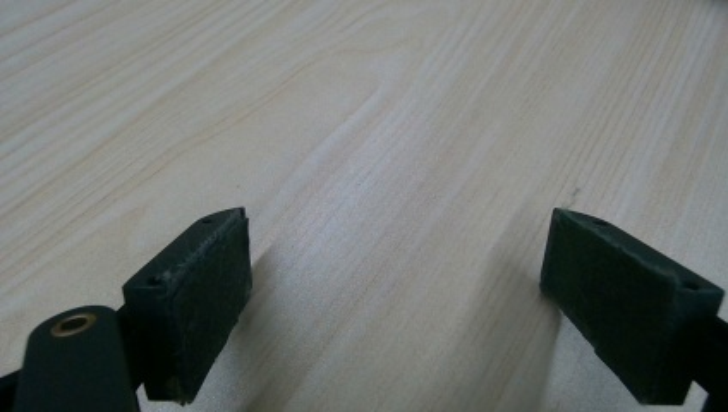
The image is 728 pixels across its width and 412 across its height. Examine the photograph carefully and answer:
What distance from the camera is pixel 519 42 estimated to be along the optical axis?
15.1 centimetres

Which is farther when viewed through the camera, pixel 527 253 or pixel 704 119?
pixel 704 119

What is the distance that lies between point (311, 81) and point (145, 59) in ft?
0.221

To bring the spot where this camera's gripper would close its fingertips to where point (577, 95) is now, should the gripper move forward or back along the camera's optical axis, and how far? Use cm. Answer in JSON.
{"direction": "forward", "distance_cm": 2.4}

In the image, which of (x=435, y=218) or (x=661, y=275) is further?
(x=435, y=218)

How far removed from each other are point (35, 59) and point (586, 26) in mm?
224

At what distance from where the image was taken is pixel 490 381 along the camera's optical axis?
3.61 inches

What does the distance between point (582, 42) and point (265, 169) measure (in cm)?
13.7

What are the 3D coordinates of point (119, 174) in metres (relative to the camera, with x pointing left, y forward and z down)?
(0.079, 0.120, -0.010)

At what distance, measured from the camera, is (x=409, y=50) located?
14.8 cm

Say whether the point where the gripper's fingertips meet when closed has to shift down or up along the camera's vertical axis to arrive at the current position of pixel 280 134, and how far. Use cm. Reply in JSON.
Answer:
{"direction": "up", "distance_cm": 3.2}

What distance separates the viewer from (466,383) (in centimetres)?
9.2

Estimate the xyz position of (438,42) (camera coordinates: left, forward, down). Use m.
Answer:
(-0.030, 0.150, -0.066)

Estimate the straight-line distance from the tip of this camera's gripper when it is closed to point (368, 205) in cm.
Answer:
1.1

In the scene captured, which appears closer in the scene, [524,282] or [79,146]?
[524,282]

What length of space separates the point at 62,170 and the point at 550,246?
14.7cm

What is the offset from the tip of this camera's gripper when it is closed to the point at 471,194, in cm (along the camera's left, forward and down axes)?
(-2.4, 0.3, -1.1)

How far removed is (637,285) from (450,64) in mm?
106

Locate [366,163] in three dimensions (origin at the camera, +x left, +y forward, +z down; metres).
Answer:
(-0.001, 0.122, -0.014)

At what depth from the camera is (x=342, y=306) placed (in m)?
0.100

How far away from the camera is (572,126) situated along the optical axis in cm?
13.0

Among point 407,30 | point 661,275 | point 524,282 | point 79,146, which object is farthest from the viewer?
point 407,30

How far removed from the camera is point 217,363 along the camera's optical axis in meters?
0.094

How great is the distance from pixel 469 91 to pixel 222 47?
99mm

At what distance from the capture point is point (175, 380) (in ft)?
0.204

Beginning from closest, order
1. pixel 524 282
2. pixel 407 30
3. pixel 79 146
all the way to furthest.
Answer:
pixel 524 282
pixel 79 146
pixel 407 30

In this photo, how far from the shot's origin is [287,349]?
9.5 cm
